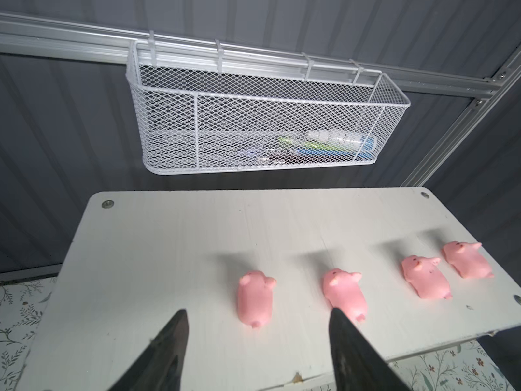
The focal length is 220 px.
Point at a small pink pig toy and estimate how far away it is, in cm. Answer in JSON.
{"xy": [463, 255], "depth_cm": 26.1}
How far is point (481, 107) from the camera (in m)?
0.545
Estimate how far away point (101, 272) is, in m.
0.198
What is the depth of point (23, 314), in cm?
44.6
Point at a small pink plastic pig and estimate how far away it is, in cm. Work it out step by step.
Location: (341, 289)
Edge pixels: (327, 298), (361, 292)
Apparent span = sqrt((361 - 327)**2 + (298 - 292)**2) = 35 px
True span ~ 3.2 cm
Distance from the camera = focal length * true span / apparent span = 220 * 3.2 / 35 = 20.1 cm
